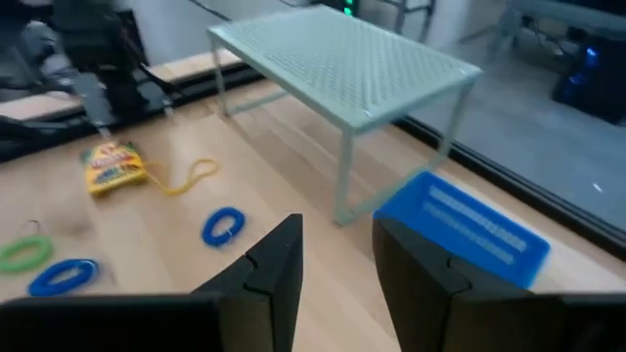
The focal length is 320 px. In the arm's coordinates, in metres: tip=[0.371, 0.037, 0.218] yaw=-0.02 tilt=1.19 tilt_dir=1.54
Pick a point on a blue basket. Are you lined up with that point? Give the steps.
Blue basket: at (431, 205)
Where the gripper would land if lowered straight down: below the picture
Offset right in the picture ≈ 0.148 m
Offset up in the picture ≈ 0.207 m
Picture right, in the arm's axes = (cos(yaw), sin(yaw)) = (cos(-0.02), sin(-0.02)) = (1.000, -0.020)
Picture up, in the arm's axes = (-sin(yaw), cos(yaw)) = (0.020, 1.000)
Move = offset right × picture right + offset up × picture up = 0.148 × (1.000, -0.020) + 0.207 × (0.020, 1.000) = (0.152, 0.204) m
Goal = tip + move = (0.371, 0.037) + (0.152, 0.204) = (0.523, 0.241) m
Distance to move = √(0.152² + 0.204²) = 0.254 m
Lined up (within 0.02 m)? 0.254 ≥ 0.02, so no
